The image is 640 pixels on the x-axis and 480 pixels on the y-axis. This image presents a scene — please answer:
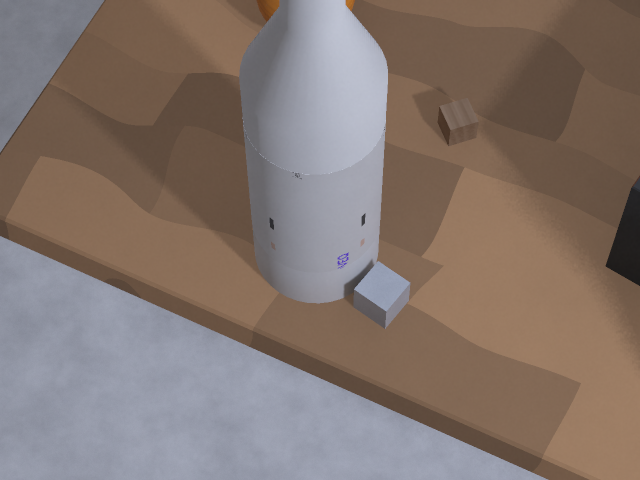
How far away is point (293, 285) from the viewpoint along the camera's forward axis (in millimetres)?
930

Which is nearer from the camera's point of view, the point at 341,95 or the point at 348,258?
the point at 341,95

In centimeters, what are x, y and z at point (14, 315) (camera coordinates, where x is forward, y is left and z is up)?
(190.1, 37.0, -9.1)

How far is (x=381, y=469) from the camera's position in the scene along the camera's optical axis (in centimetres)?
180.4

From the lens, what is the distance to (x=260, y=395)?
6.067 feet

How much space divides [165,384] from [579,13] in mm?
941

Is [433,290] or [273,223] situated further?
[433,290]

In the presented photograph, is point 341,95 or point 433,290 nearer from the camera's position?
point 341,95

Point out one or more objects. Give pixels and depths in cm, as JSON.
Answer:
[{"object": "cube", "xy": [381, 294], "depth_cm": 92.1}]

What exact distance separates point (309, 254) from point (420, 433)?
0.967m

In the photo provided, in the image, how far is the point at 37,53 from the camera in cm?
208.7

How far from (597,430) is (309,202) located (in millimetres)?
220

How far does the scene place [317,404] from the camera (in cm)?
184.3

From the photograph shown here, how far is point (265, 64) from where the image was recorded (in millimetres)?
771

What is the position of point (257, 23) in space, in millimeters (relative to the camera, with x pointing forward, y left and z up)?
(1045, 42, 144)

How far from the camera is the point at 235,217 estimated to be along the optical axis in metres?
0.974

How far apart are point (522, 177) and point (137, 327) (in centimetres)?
98.1

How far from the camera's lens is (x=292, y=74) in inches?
29.99
